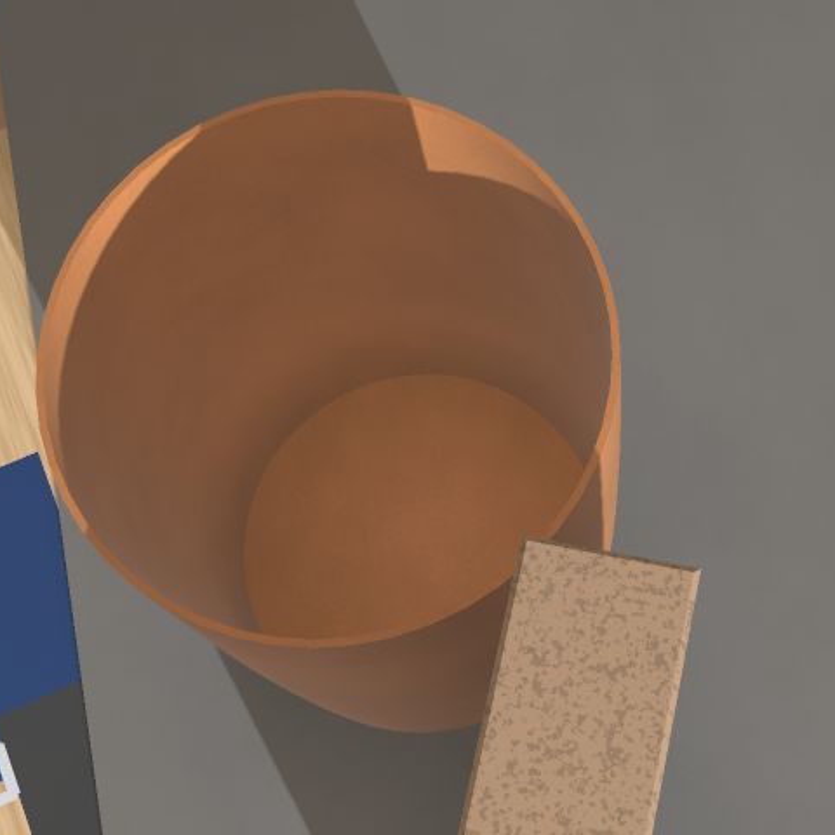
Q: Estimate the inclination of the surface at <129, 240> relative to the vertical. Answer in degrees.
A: About 0 deg
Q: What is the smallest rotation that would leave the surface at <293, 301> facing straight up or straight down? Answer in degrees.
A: About 88 deg
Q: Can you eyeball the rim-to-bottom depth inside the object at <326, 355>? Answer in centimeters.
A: About 13 cm
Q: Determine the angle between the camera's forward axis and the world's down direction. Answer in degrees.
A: About 18 deg
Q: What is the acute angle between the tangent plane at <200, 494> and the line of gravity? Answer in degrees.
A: About 2 deg
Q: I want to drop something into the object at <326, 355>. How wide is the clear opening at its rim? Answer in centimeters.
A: About 9 cm
